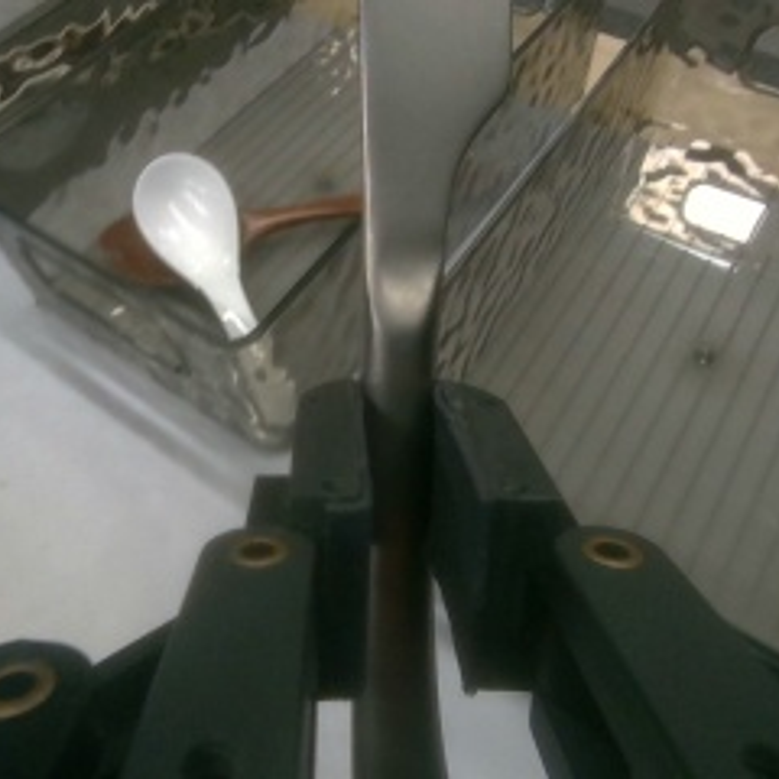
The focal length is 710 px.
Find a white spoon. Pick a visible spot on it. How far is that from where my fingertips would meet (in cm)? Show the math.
Where the fingertips would meet: pixel (389, 431), depth ≈ 11.2 cm
White spoon: pixel (183, 199), depth ≈ 31.0 cm
Forward = object depth - fingertip depth = 31.0 - 11.2 = 19.8 cm
Right of the fingertips ≈ -7.5 cm
Down from the fingertips ≈ -9.0 cm
Straight-line distance = sqrt(forward^2 + right^2 + down^2) = sqrt(19.8^2 + (-7.5)^2 + (-9.0)^2) = 23.0 cm
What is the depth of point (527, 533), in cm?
7.2
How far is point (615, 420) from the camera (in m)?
0.267
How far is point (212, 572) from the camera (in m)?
0.065
